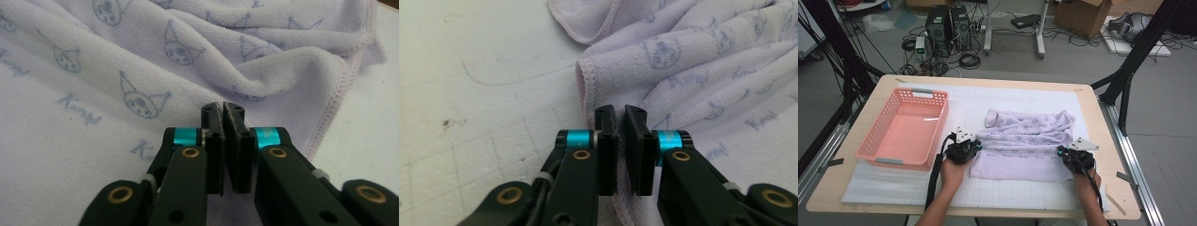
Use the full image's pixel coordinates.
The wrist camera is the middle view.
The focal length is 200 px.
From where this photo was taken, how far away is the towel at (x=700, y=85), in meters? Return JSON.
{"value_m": 0.126}
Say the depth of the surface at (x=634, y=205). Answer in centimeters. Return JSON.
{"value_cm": 8.5}
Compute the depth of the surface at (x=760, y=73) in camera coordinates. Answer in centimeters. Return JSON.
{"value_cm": 15.1}
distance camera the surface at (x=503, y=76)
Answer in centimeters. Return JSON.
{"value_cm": 14.5}
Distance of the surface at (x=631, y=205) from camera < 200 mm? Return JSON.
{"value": true}
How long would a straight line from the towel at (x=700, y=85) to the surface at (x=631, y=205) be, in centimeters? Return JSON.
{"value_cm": 8.6}
